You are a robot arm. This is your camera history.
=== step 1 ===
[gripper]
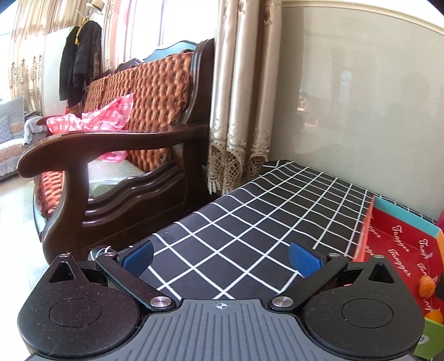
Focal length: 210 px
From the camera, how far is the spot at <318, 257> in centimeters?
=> 9.7 cm.
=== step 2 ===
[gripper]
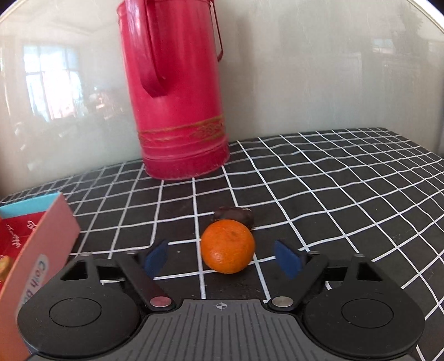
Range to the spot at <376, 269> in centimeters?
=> 7.1 cm.
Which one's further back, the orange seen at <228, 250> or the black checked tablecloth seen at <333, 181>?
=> The black checked tablecloth.
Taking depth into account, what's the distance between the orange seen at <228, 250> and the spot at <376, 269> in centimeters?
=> 9.2 cm.
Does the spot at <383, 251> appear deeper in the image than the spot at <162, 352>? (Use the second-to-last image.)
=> Yes.
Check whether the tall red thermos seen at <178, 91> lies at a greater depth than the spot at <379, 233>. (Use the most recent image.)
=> Yes.
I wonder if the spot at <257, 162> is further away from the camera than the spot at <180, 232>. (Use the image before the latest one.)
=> Yes.
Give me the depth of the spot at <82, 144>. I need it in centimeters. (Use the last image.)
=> 36.5 cm.
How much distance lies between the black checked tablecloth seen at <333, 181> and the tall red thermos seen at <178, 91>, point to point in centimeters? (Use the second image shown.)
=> 22.8 cm.
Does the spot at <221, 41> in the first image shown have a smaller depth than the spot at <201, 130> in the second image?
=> No.
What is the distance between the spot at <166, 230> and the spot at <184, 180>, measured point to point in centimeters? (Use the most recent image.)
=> 10.0 cm.
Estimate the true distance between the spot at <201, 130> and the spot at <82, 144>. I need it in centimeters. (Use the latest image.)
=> 28.9 cm.
